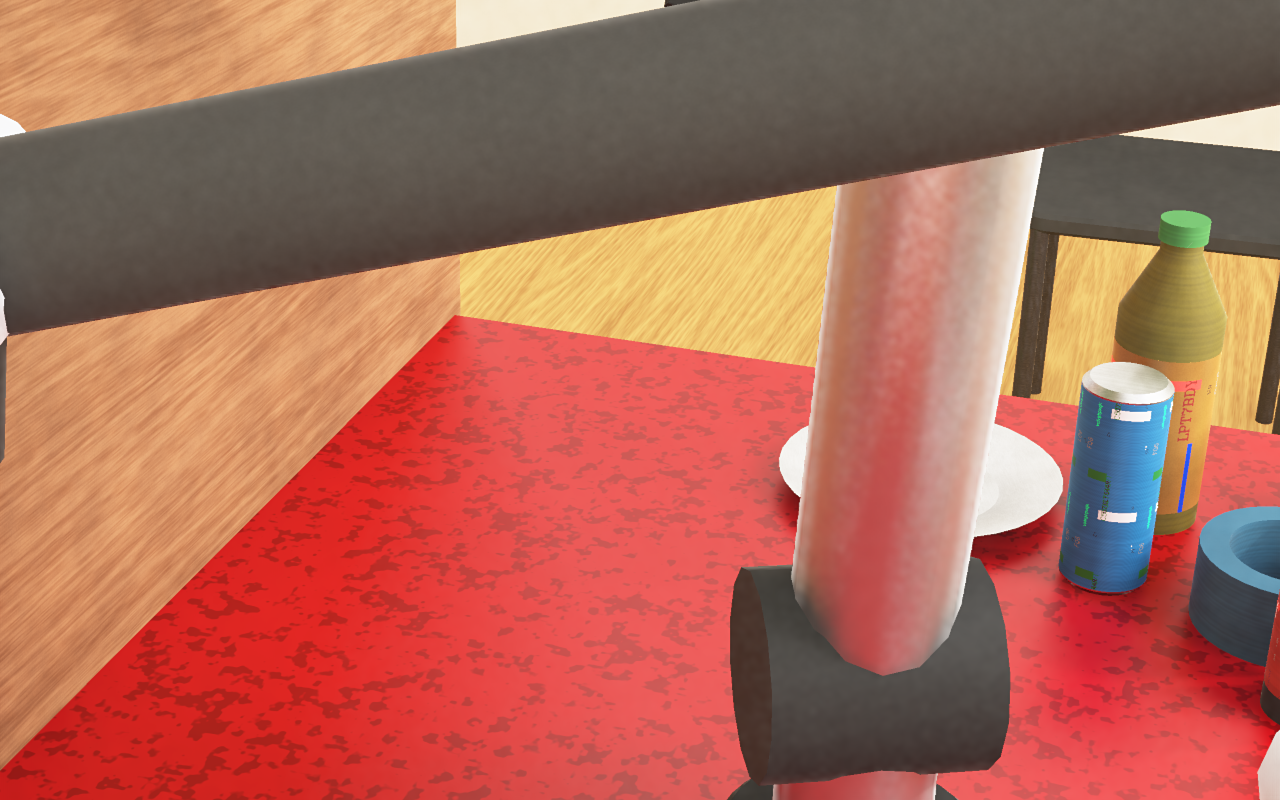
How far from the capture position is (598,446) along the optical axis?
1.414m

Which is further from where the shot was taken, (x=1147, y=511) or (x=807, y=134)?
(x=1147, y=511)

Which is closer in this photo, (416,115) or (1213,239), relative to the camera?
(416,115)

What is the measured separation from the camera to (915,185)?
758 mm

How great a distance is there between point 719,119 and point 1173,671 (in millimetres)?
685

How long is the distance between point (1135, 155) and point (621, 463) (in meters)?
2.049

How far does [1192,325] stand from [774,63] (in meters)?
0.732

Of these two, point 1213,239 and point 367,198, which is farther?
point 1213,239

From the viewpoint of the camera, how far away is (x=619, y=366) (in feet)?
5.029

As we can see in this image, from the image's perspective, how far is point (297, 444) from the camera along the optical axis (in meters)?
1.363

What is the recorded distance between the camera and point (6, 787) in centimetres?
105.4

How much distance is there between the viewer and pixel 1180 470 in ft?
4.272

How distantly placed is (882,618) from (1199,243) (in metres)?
0.484

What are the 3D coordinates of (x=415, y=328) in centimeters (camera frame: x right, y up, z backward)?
(-16.6, 5.3, -153.6)

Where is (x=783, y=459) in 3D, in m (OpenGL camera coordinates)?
(0.094, -0.039, -1.369)

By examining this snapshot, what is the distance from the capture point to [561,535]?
1.302 meters

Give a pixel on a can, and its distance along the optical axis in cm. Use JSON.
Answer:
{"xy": [1115, 477], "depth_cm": 121.3}

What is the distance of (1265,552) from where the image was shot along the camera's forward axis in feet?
4.103
